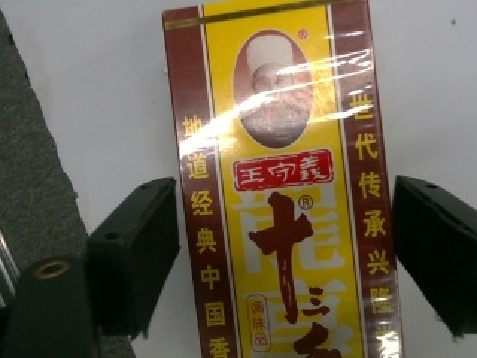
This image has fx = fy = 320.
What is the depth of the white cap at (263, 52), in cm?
8.5
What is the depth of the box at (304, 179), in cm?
8.5
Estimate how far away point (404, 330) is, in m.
0.12
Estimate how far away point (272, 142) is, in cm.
9.1
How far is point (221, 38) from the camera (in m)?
0.09
